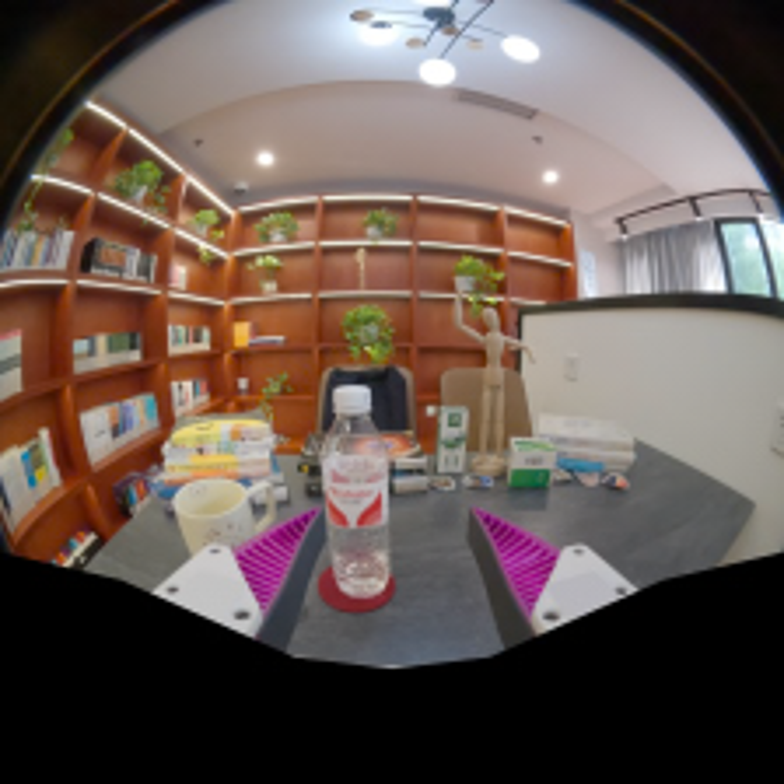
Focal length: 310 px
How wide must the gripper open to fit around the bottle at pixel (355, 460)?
The bottle at pixel (355, 460) is approximately 0.05 metres in width.
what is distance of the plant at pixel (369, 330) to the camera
The distance from the camera to the plant at pixel (369, 330) comes out to 2.34 metres.
